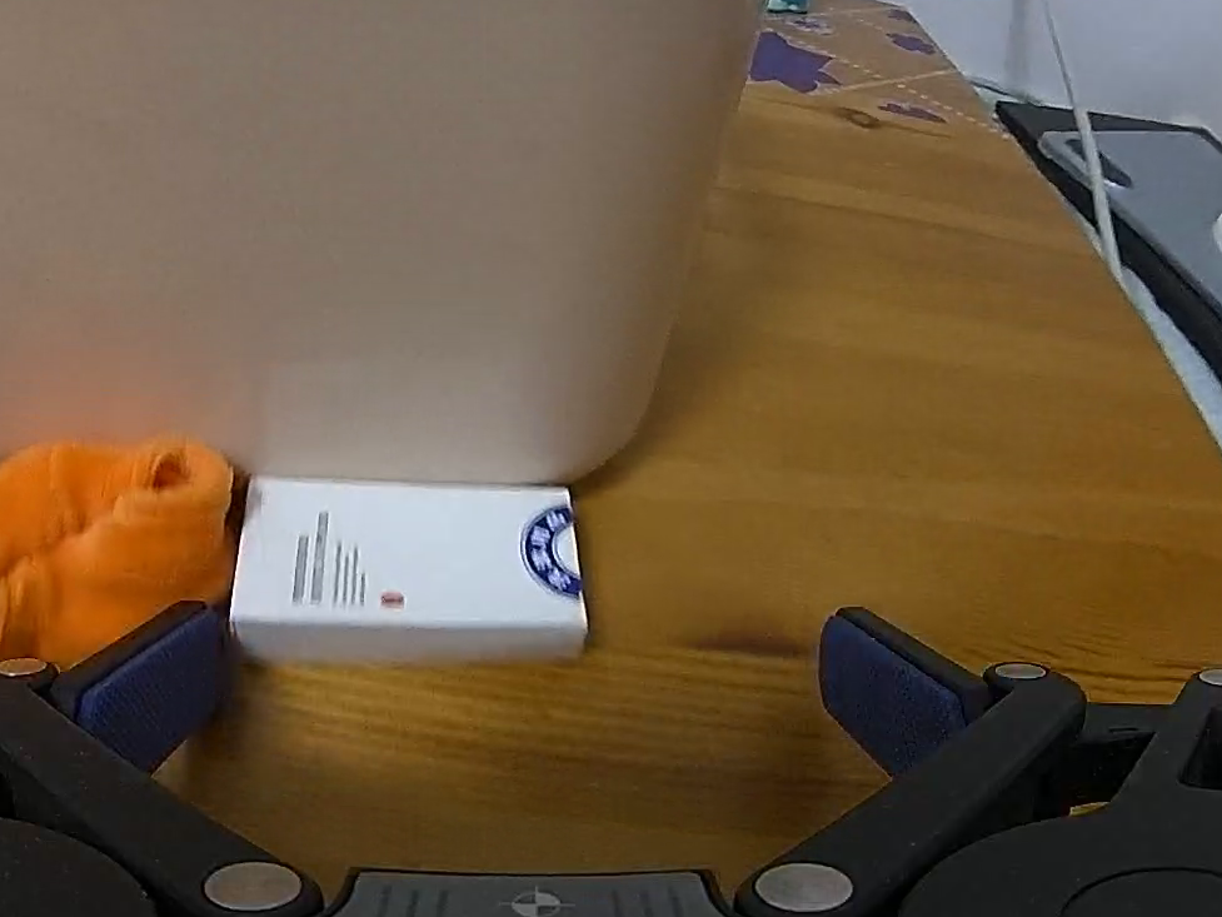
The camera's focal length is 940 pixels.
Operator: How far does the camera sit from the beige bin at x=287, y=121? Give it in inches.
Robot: approximately 4.4 inches
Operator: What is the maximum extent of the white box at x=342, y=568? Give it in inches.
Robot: approximately 2.3 inches
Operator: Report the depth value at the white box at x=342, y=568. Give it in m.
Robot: approximately 0.150 meters
